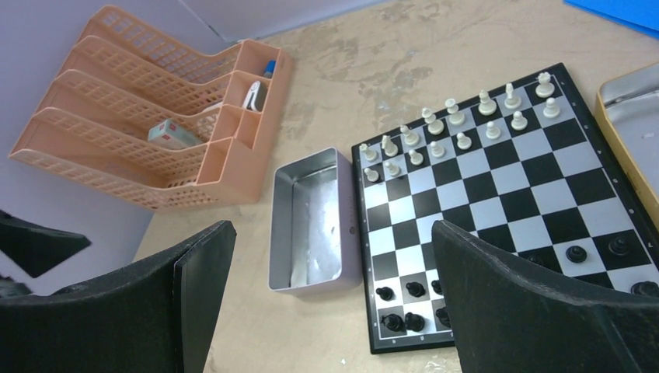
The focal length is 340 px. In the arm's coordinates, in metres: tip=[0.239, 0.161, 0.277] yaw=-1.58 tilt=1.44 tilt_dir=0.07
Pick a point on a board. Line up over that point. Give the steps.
Board: at (534, 190)
Spot straight below the gripper: (470, 312)
Gap right in the image ≈ 0.086 m
Gap up in the image ≈ 0.113 m
Image right, in the arm's axes = (cos(yaw), sin(yaw)) = (cos(-1.58), sin(-1.58)) = (-0.009, -1.000)
Image up, in the arm's axes = (-sin(yaw), cos(yaw)) = (1.000, -0.009)
Move = gap right * image right + gap up * image up = 0.086 * (-0.009, -1.000) + 0.113 * (1.000, -0.009) = (0.112, -0.087) m
New position = tip + move = (0.239, 0.161) + (0.112, -0.087) = (0.351, 0.074) m
Length of the move = sqrt(0.112^2 + (-0.087)^2) = 0.142 m
Lined up before moving (within 0.02 m)? 0.142 >= 0.02, so no
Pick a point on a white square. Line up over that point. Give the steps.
White square: at (529, 233)
Spot straight below the gripper: (470, 312)
Gap right in the image ≈ 0.070 m
Gap up in the image ≈ 0.069 m
Image right, in the arm's axes = (cos(yaw), sin(yaw)) = (cos(-1.58), sin(-1.58)) = (-0.009, -1.000)
Image up, in the arm's axes = (-sin(yaw), cos(yaw)) = (1.000, -0.009)
Move = gap right * image right + gap up * image up = 0.070 * (-0.009, -1.000) + 0.069 * (1.000, -0.009) = (0.068, -0.071) m
New position = tip + move = (0.239, 0.161) + (0.068, -0.071) = (0.307, 0.090) m
Length of the move = sqrt(0.068^2 + (-0.071)^2) = 0.098 m
Lined up before moving (within 0.02 m)? 0.098 >= 0.02, so no
